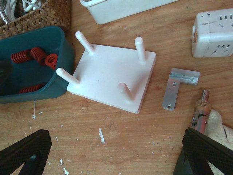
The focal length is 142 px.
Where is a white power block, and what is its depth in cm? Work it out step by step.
Pixel: (213, 35)
Opposite edges: (211, 11), (211, 56)
Apparent size = 56 - 11 = 45 px
Actual size ≈ 7.1 cm
Distance = focal length * actual size / apparent size = 142 * 7.1 / 45 = 22.4 cm
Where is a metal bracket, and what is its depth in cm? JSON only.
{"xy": [171, 95], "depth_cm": 23.7}
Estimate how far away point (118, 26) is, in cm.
34.2
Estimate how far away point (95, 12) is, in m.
0.319
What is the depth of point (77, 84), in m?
0.294
